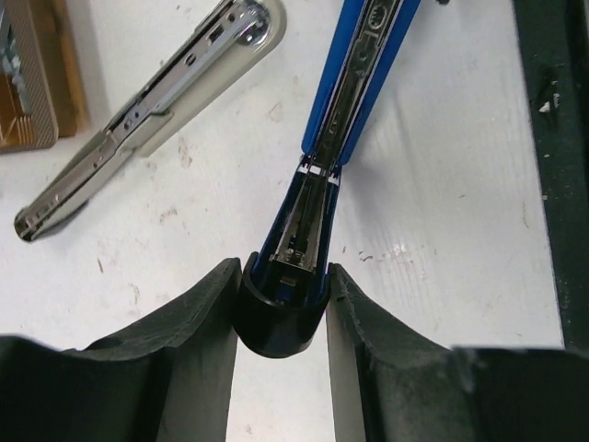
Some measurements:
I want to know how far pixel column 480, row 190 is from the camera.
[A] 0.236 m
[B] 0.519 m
[A] 0.236 m

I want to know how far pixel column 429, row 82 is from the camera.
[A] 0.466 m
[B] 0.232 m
[B] 0.232 m

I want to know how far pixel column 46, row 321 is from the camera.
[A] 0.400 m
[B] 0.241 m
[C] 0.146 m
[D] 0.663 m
[A] 0.400 m

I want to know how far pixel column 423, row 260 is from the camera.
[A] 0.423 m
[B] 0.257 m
[B] 0.257 m

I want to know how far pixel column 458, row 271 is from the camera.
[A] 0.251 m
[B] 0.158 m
[A] 0.251 m

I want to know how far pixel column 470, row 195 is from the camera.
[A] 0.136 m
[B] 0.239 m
[B] 0.239 m

